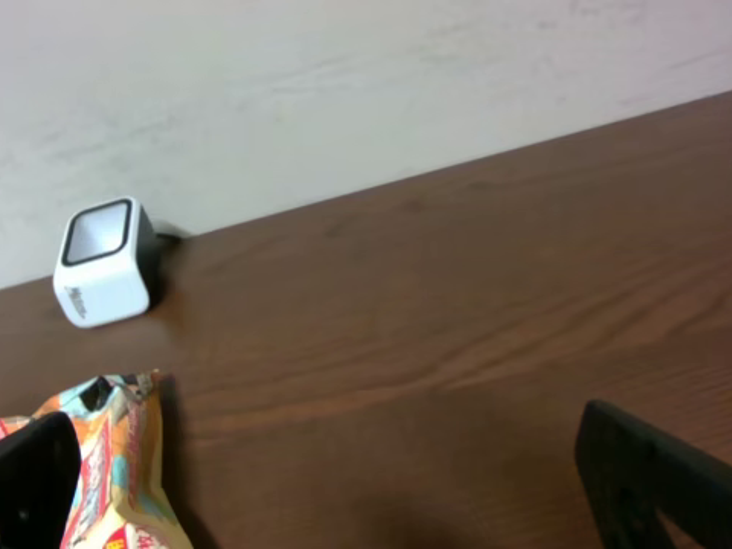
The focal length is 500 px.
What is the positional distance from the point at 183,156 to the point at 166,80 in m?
0.09

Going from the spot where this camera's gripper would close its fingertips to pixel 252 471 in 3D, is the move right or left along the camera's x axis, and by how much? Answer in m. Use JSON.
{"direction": "left", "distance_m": 0.059}

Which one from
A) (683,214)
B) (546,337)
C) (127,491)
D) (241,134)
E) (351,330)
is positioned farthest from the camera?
(241,134)

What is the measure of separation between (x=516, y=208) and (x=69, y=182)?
1.643 ft

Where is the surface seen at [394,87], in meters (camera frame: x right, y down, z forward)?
(0.030, -0.207, 0.553)

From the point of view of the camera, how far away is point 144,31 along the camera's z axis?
48.8 centimetres

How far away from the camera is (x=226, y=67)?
0.52m

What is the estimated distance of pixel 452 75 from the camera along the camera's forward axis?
21.86 inches

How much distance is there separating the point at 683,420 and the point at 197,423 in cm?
28.8

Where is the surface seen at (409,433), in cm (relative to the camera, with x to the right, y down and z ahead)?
(2.5, 9.3, 29.4)

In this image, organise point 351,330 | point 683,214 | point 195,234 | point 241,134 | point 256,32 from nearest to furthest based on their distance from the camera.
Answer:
point 351,330 < point 683,214 < point 256,32 < point 241,134 < point 195,234

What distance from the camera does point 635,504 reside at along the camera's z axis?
85 millimetres

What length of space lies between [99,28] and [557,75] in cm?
49.6

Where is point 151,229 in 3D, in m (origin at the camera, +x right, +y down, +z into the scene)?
(-0.246, -0.052, 0.545)

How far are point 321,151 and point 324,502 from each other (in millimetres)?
412

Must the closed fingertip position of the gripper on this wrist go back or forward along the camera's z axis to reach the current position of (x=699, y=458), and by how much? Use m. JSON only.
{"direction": "back", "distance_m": 0.021}

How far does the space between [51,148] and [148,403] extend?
0.38 meters

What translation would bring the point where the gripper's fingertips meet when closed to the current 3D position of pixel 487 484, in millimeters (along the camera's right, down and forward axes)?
(71, 72, 164)

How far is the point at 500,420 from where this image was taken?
28.9cm

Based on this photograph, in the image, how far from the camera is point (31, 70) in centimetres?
48.9

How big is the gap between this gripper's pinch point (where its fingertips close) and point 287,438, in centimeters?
22.8

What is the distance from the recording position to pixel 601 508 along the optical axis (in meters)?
0.09

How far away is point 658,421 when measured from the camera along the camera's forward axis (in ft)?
0.89

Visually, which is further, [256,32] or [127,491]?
[256,32]

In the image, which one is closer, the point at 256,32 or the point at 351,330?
the point at 351,330

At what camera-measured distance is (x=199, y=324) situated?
43.8cm

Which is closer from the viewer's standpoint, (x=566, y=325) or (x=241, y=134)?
(x=566, y=325)
